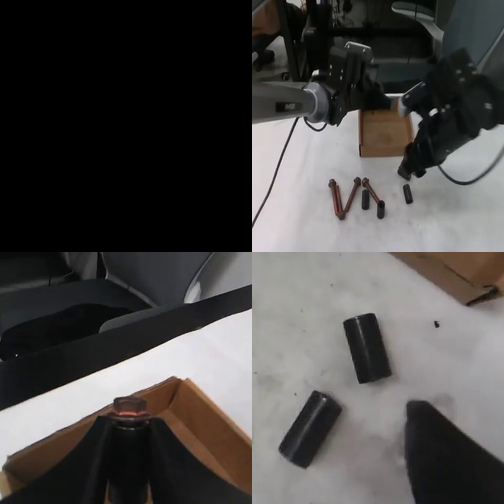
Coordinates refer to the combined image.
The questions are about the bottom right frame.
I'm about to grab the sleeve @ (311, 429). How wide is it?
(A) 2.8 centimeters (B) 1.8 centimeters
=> (B)
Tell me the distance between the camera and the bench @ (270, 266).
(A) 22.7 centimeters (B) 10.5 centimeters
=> (A)
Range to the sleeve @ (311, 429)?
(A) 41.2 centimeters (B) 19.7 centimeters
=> (B)
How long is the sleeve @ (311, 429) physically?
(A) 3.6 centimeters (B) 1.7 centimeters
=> (A)
